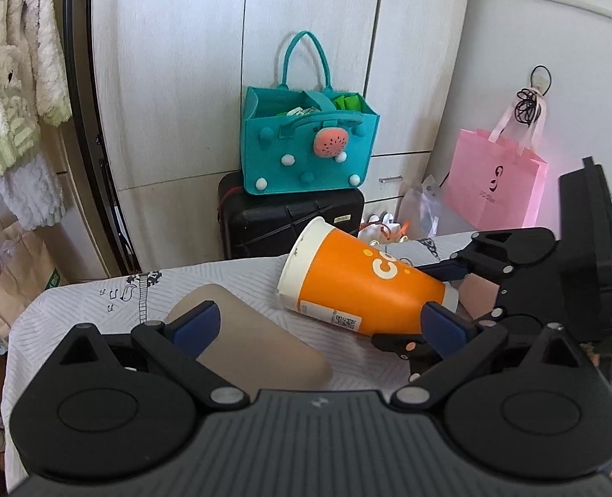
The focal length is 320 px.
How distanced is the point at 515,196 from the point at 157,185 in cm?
91.2

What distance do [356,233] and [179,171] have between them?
0.482 m

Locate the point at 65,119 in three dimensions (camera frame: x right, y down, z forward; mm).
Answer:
(-502, -255, 469)

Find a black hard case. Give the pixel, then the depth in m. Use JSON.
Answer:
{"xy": [291, 219], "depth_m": 0.694}

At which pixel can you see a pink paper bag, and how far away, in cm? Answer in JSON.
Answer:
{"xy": [496, 189], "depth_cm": 72.7}

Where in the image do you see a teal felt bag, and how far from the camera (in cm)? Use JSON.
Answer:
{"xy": [310, 146], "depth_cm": 61.2}

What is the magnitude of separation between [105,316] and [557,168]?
91.0 centimetres

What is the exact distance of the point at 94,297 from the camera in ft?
0.830

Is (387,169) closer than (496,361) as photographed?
No

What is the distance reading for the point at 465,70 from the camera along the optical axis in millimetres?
811

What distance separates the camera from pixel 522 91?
0.587 metres

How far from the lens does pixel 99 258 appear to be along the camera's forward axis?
0.901 meters

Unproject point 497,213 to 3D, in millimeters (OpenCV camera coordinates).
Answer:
(512, -88, 732)

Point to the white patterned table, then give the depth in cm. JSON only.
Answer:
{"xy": [81, 308], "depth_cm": 24.2}

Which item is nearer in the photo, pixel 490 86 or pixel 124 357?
pixel 124 357

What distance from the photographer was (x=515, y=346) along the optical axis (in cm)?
7.9

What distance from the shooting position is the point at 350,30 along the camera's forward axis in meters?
0.642

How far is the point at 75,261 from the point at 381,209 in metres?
1.110

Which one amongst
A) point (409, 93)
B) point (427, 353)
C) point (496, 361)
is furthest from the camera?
point (409, 93)

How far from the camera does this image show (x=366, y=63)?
722 millimetres

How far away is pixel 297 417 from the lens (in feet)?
0.180
